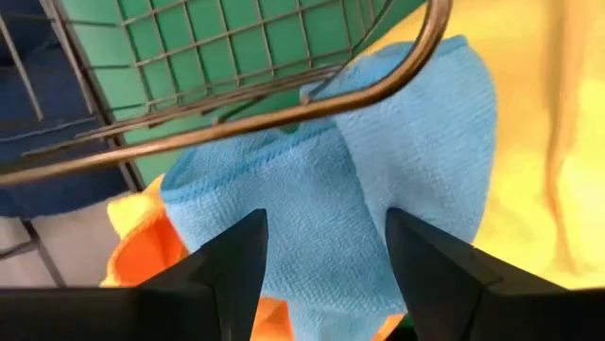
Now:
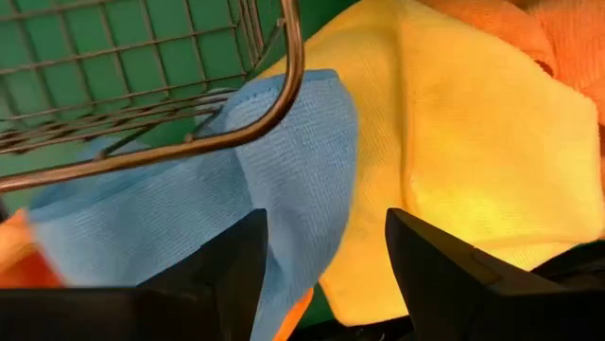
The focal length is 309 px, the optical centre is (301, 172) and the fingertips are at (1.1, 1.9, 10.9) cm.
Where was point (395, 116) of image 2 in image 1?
[547, 89]
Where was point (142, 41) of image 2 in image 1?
[251, 22]
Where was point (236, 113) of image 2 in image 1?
[357, 73]
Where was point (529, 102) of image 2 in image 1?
out of view
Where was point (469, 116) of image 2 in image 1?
out of view
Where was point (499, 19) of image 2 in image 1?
out of view
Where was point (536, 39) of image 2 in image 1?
out of view
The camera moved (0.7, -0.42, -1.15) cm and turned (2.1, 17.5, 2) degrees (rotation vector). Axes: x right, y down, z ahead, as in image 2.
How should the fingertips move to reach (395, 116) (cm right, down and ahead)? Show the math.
In image 1: (547, 89)
Lens distortion: small, but the point shifts too little to triangulate reliably
Estimated depth ≈ 16.0 cm
Right of the camera = (x - centre x) × depth / focal length = (395 - 301) × 16.0 / 309 = 4.9 cm
Down from the camera = (y - centre y) × depth / focal length = (116 - 172) × 16.0 / 309 = -2.9 cm
From the fingertips = (right, down, depth) - fingertips = (4.9, -2.9, 16.0) - (1.1, 1.9, 10.9) = (3.8, -4.8, 5.1) cm
Between the fingers? no
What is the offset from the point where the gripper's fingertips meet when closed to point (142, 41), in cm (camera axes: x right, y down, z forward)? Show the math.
In image 1: (251, 22)
Lens distortion: small
Without the rotation = (251, 22) rotated by (-2.1, -17.5, -2) degrees = (142, 25)
Parallax in y = 25 - 41 = -16 px
Pixels from centre = 25 - 172 = -147 px
Depth = (focal length × move down - pixels from centre × move ahead) / parallax = (309 × (-0.42) - (-147) × (-1.15)) / (-16) = (-129.78 - 169.05) / (-16) = -298.83 / (-16) = 18.7 cm
Right of the camera = (x - centre x) × depth / focal length = (142 - 301) × 18.7 / 309 = -9.6 cm
Down from the camera = (y - centre y) × depth / focal length = (41 - 172) × 18.7 / 309 = -7.9 cm
From the fingertips = (right, down, depth) - fingertips = (-9.6, -7.9, 18.7) - (1.1, 1.9, 10.9) = (-10.7, -9.8, 7.8) cm
Between the fingers? no
